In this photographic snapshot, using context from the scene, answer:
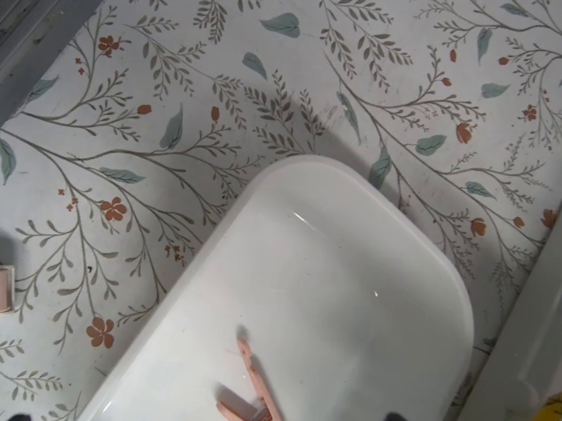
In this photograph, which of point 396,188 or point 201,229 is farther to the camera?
point 396,188

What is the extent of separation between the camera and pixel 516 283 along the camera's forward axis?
1.109 feet

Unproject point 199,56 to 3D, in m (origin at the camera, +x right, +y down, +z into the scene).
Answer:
(-0.060, -0.104, 0.251)

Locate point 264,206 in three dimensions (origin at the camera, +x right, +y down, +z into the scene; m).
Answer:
(-0.013, -0.002, 0.249)

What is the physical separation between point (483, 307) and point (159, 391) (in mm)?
262

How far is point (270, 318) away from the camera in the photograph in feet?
0.801

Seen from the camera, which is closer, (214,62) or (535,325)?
(214,62)

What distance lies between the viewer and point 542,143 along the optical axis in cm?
36.7

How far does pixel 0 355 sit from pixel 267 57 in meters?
0.263

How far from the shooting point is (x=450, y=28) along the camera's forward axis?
0.343 metres

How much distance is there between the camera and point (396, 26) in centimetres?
32.2

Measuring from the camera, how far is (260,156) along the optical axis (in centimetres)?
26.0

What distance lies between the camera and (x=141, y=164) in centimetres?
22.4

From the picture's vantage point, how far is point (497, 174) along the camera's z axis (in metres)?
0.344

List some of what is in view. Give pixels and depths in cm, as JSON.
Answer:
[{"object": "pink peg", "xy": [270, 412], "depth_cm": 22.6}]

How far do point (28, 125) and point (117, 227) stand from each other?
0.275ft

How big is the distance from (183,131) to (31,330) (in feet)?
0.512

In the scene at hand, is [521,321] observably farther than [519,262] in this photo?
No
